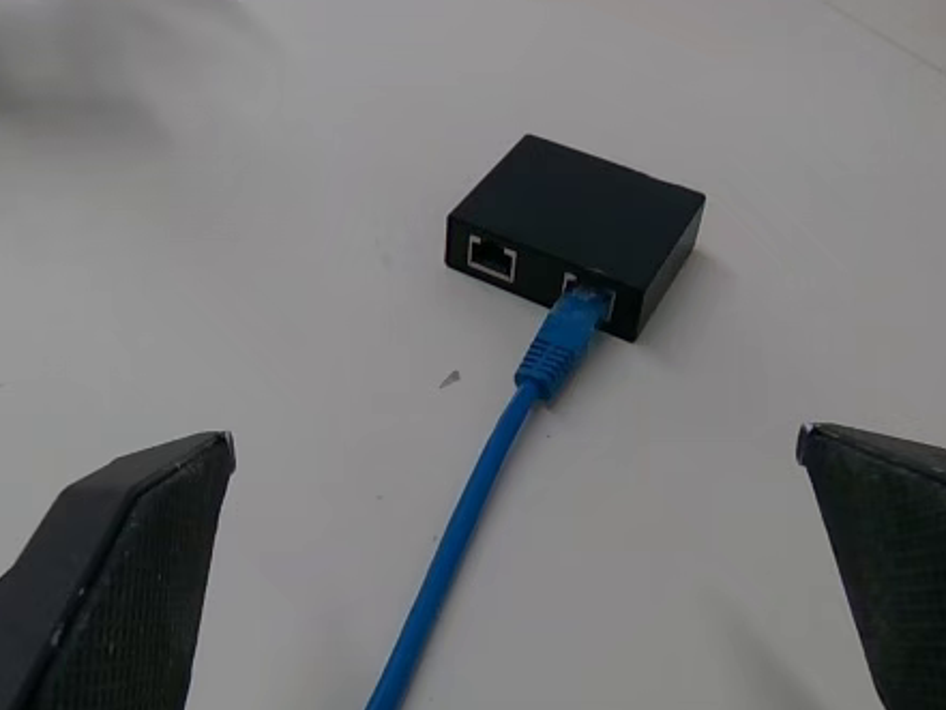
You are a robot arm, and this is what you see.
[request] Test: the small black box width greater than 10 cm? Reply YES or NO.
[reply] NO
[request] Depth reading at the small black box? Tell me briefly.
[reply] Roughly 21.6 cm.
